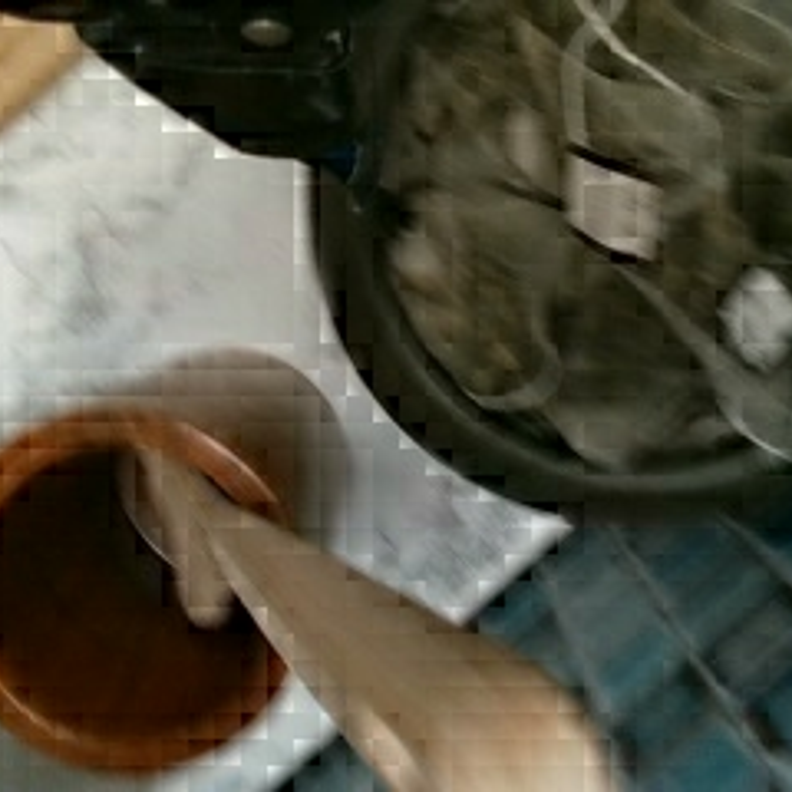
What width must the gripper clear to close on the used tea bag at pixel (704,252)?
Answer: 18 millimeters
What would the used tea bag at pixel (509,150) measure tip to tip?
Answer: 29 millimeters
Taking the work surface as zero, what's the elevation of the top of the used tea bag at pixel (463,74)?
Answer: 135 millimeters
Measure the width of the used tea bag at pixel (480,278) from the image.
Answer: 36 millimeters
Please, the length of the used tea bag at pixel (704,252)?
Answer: 25 millimeters
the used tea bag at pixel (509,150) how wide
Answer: 20 millimeters
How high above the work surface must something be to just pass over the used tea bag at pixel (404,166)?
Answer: 140 millimeters
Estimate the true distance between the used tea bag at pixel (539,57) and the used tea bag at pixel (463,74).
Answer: 18 millimeters
